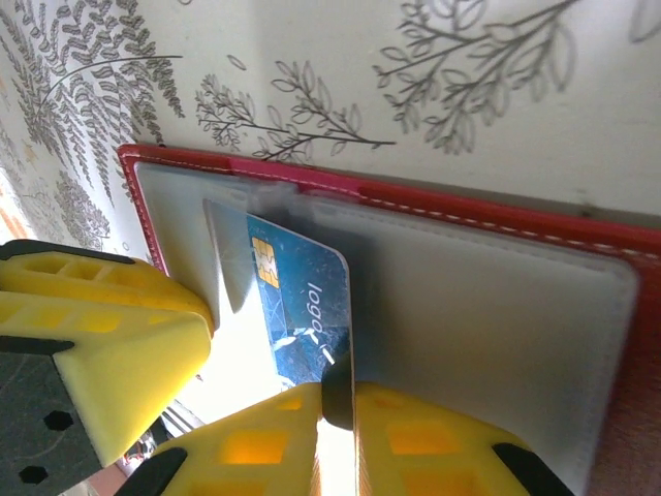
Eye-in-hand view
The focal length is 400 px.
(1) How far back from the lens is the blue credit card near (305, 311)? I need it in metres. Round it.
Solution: About 0.09 m
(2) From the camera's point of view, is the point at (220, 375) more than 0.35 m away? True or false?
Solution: False
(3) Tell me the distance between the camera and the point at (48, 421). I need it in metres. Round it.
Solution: About 0.09 m
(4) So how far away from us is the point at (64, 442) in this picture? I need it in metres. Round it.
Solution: About 0.10 m
